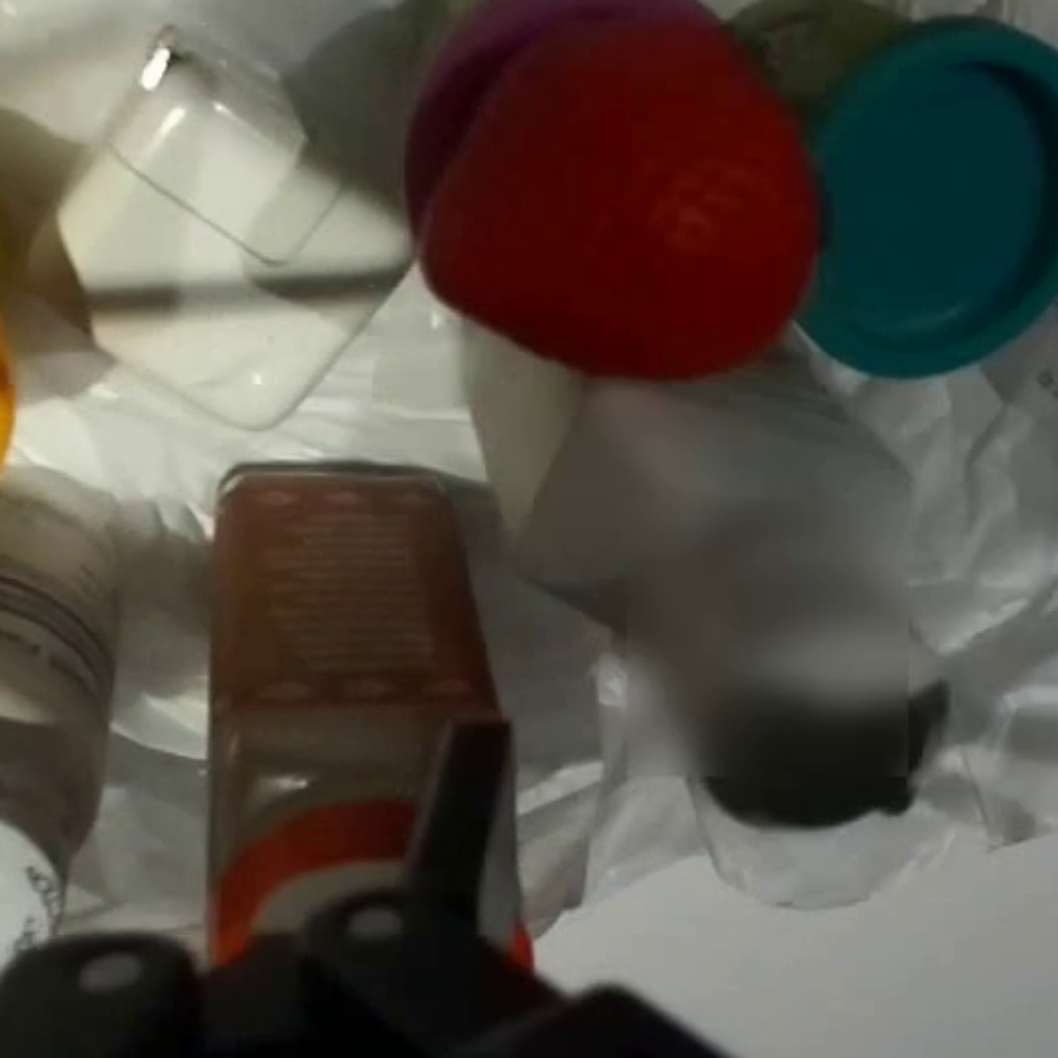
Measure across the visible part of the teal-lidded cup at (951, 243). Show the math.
Real size ~ 4.9 cm
Edge pixels: (944, 373), (965, 16)
Size in the image = sqrt((965 - 944)**2 + (373 - 16)**2) = 358 px
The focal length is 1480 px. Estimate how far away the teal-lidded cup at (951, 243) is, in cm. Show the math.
Distance from the camera = focal length * real size / size in the image = 1480 * 4.9 / 358 = 20.3 cm
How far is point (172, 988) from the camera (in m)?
0.106
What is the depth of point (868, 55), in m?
0.200
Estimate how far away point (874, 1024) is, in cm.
42.0
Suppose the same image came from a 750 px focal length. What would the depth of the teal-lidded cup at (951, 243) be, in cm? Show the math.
Distance from the camera = focal length * real size / size in the image = 750 * 4.9 / 358 = 10.3 cm
